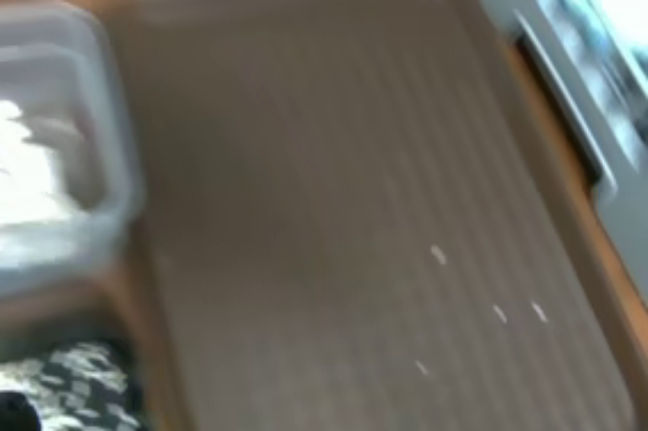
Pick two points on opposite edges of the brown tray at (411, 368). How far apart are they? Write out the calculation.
Physical size ≈ 28.9 cm
Edges: (162, 317), (568, 203)
Size in pixels = √((568 − 162)² + (317 − 203)²) = 422 px
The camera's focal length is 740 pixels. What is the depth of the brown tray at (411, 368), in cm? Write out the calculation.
Distance from the camera = focal length × physical size / size in pixels = 740 × 28.9 / 422 = 50.7 cm
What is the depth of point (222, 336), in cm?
44.0
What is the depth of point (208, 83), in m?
0.513
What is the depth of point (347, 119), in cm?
53.0
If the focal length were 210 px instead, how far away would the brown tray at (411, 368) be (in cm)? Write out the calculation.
Distance from the camera = focal length × physical size / size in pixels = 210 × 28.9 / 422 = 14.4 cm
